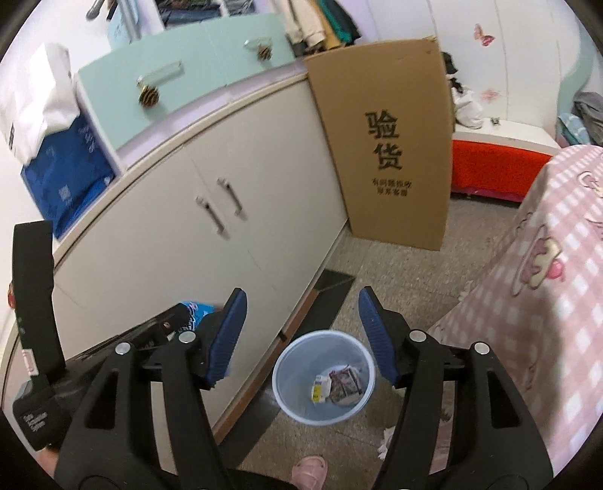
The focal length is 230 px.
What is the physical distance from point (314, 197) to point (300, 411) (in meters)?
0.69

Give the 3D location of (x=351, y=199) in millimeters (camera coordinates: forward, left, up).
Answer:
(958, -204, 136)

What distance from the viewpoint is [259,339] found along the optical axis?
694 mm

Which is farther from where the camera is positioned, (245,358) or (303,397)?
(245,358)

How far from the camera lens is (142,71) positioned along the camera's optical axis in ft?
1.11

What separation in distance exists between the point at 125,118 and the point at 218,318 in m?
0.53

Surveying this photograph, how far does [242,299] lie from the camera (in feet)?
0.35

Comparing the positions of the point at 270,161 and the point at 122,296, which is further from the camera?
the point at 270,161

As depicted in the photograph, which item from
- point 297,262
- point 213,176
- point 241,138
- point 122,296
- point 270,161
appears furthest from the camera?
point 297,262

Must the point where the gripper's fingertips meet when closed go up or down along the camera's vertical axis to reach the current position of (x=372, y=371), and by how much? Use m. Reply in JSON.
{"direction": "down", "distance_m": 0.271}

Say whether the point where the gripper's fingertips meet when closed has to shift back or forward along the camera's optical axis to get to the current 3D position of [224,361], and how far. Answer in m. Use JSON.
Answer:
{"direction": "back", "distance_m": 0.053}

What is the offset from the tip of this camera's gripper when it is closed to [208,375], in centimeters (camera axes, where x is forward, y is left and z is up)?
(-6.8, 3.2, -1.1)

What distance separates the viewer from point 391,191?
0.82m

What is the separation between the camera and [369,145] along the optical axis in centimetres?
73.7

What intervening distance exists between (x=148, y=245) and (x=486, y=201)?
1423 mm

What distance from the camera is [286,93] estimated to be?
61.7cm

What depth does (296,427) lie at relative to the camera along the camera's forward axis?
55.9 centimetres

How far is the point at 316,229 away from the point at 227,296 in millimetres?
432

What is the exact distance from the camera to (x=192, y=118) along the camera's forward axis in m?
0.51

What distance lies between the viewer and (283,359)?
52.3 cm

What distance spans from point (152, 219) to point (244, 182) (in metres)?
0.25

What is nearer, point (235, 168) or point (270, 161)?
point (235, 168)

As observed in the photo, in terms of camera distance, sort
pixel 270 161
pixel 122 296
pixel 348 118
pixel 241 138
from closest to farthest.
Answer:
pixel 122 296 → pixel 241 138 → pixel 270 161 → pixel 348 118

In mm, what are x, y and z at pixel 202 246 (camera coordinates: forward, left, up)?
(489, 224, -32)

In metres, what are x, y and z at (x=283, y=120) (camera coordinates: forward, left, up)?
(0.632, 0.058, 0.328)

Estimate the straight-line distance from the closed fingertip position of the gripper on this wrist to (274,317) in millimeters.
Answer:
673

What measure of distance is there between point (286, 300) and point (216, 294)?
30.8cm
